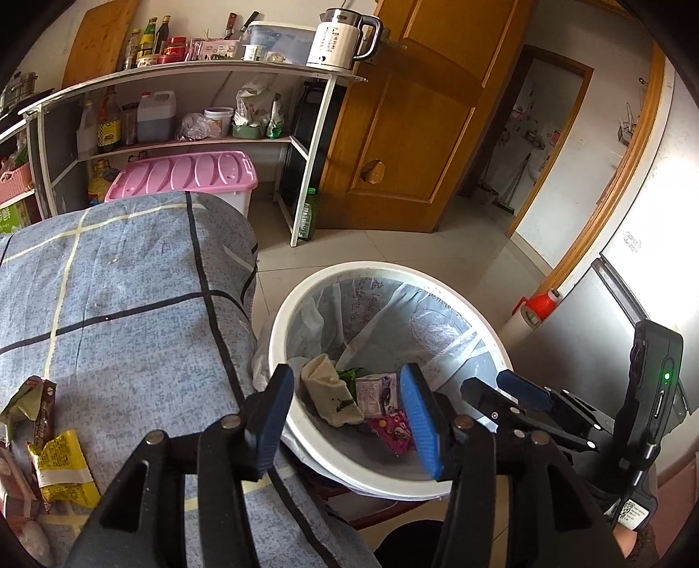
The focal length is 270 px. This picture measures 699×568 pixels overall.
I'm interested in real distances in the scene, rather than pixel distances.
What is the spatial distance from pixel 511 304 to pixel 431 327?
1.335 metres

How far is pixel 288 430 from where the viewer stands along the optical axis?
16.3 cm

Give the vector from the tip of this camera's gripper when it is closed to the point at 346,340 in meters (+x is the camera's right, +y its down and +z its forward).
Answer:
(0.001, 0.019, 0.232)

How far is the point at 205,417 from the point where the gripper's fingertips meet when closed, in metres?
0.097

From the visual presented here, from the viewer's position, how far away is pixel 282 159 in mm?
1173

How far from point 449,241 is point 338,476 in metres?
1.693

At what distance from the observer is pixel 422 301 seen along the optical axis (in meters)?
0.324

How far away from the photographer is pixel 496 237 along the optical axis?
204.1 cm

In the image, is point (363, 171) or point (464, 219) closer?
point (363, 171)

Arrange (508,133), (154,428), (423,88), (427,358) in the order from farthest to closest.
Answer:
(508,133) → (423,88) → (427,358) → (154,428)

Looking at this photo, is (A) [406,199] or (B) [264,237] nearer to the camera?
(B) [264,237]

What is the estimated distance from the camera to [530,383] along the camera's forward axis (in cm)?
17.6

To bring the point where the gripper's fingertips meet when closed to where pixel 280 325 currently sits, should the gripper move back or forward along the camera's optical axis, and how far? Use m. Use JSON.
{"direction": "forward", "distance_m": 0.079}

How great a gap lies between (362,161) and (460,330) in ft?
3.275

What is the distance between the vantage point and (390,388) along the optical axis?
329 millimetres

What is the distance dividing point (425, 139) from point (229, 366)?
128.3cm

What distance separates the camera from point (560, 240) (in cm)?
171.9

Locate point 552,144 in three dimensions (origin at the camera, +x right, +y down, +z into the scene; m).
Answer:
(2.606, -1.966, 2.191)

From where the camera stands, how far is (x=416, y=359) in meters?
0.342

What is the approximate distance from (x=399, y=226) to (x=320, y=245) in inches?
19.88

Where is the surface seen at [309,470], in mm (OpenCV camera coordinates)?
(-26, 125, 168)

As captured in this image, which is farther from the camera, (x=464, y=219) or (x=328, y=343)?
(x=464, y=219)

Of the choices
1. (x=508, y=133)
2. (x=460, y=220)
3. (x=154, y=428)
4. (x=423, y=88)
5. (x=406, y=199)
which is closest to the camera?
(x=154, y=428)

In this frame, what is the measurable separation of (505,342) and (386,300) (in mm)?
799

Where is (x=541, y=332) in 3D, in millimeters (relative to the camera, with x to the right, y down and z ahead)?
(515, 84, 566)

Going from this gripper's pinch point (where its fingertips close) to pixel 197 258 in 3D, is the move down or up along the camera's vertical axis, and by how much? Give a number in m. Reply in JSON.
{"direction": "up", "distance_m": 0.076}

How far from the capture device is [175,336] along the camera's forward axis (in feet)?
0.556
